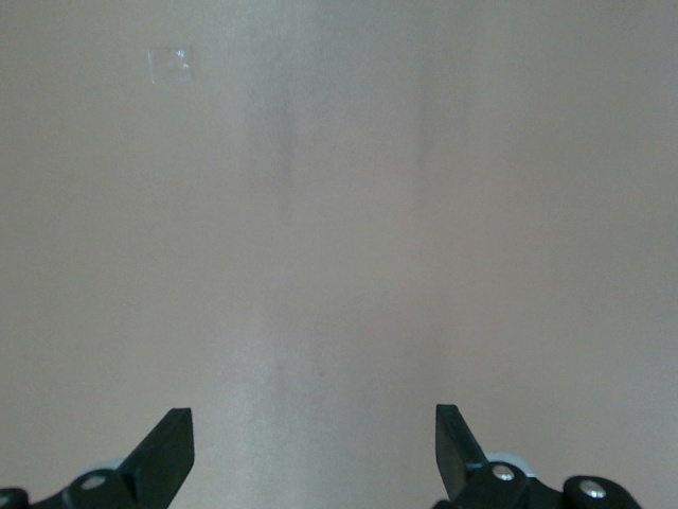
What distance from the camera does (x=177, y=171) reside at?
0.293 metres

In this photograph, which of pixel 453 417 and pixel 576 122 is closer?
pixel 453 417

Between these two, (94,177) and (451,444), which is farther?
(94,177)

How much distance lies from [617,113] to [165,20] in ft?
1.103

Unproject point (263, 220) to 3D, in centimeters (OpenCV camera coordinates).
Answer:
(-5.8, -2.9, 30.2)

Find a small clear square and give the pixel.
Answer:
[170,64]

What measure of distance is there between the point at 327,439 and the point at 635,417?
26.2cm

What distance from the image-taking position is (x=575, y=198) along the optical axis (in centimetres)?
31.7

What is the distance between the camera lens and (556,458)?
13.67 inches

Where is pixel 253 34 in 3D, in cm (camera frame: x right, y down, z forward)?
(-6.2, -15.6, 28.4)

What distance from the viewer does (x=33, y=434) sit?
31.2 cm

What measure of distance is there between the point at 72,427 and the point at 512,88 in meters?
0.421

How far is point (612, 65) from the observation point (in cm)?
30.5

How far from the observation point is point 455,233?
1.031 ft

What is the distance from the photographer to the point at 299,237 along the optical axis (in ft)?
1.004

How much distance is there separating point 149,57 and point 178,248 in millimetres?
133

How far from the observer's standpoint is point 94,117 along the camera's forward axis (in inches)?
11.17
